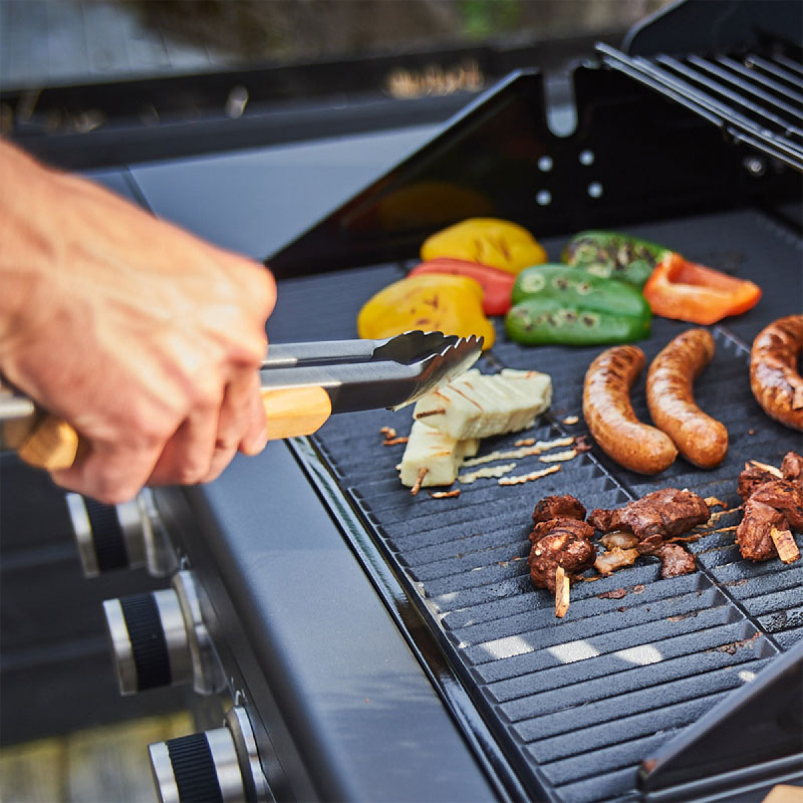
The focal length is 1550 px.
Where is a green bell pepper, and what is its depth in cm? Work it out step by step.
Location: (574, 309)
Edge pixels: (513, 304), (651, 314)
Span in the image = √((651 − 513)² + (314 − 304)²) = 138 px
Physical span ≈ 9.0 cm
Distance from the camera = focal length × physical span ÷ span in the image = 1550 × 9.0 ÷ 138 = 101.1 cm
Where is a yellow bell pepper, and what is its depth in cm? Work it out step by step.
Location: (427, 308)
Edge pixels: (360, 310), (482, 308)
Span in the image = √((482 − 360)² + (310 − 308)²) = 122 px
Physical span ≈ 8.0 cm
Distance from the camera = focal length × physical span ÷ span in the image = 1550 × 8.0 ÷ 122 = 101.6 cm
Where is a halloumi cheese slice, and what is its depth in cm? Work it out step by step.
Location: (485, 404)
Edge pixels: (413, 417), (551, 391)
Span in the image = √((551 − 413)² + (417 − 391)²) = 140 px
Physical span ≈ 8.1 cm
Distance from the camera = focal length × physical span ÷ span in the image = 1550 × 8.1 ÷ 140 = 89.7 cm
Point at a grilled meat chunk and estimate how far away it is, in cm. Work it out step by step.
Location: (655, 515)
Edge pixels: (589, 522), (708, 509)
Span in the image = √((708 − 589)² + (522 − 509)²) = 120 px
Physical span ≈ 6.3 cm
Distance from the camera = focal length × physical span ÷ span in the image = 1550 × 6.3 ÷ 120 = 81.4 cm
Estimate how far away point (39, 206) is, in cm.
60.3
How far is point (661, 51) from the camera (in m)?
1.114
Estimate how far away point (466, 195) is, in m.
1.123
